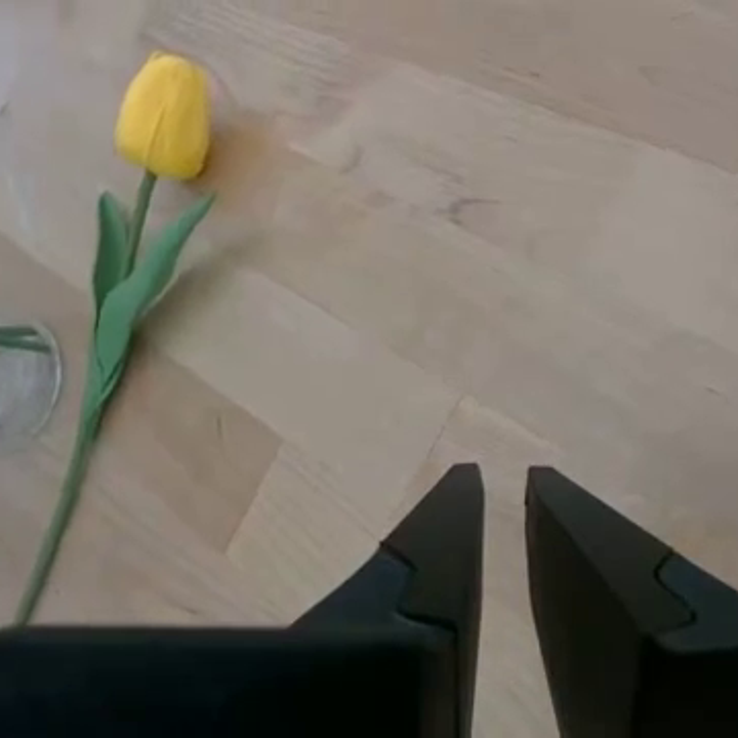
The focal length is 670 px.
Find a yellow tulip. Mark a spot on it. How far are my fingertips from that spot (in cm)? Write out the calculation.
Where the fingertips would meet: at (510, 485), depth ≈ 10.9 cm
Yellow tulip: at (165, 113), depth ≈ 24.8 cm
Forward = object depth - fingertip depth = 24.8 - 10.9 = 13.9 cm
Right of the fingertips ≈ -11.6 cm
Down from the fingertips ≈ -11.6 cm
Distance = √(forward² + right² + down²) = √(13.9² + (-11.6)² + (-11.6)²) = 21.5 cm
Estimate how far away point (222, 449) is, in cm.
24.6
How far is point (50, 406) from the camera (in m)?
0.28
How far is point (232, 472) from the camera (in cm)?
24.2
